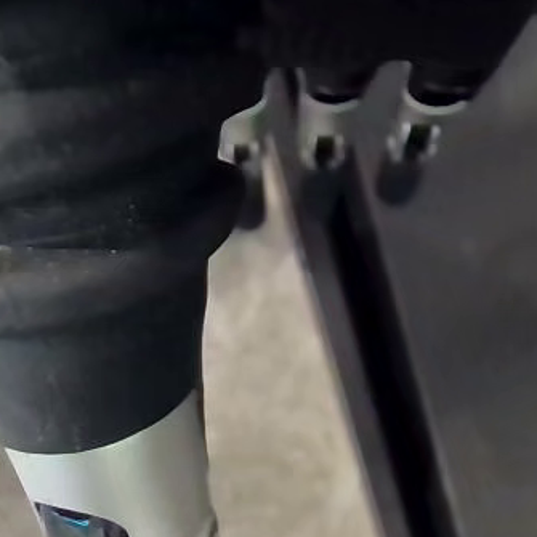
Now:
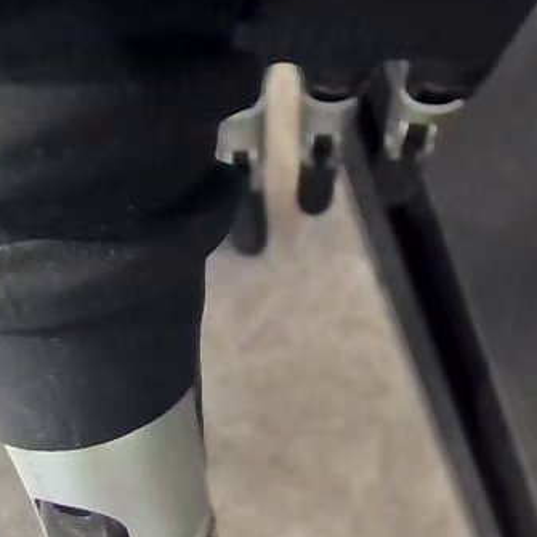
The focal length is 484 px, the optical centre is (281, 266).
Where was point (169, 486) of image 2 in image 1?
on the gripper
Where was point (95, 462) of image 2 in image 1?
on the gripper
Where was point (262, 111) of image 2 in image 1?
hidden
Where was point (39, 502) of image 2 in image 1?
on the gripper
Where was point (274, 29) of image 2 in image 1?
on the gripper
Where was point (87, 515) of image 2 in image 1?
on the gripper
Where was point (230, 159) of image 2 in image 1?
on the gripper
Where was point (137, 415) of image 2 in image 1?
on the gripper
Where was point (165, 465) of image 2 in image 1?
on the gripper
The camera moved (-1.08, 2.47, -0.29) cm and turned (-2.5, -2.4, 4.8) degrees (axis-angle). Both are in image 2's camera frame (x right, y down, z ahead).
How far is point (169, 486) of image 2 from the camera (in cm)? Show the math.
Match in image 1: it moves with the camera, so can't triangulate
Depth by eye ≈ 7.9 cm
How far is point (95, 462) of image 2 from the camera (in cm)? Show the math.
Match in image 1: it moves with the camera, so can't triangulate
Depth by eye ≈ 7.0 cm
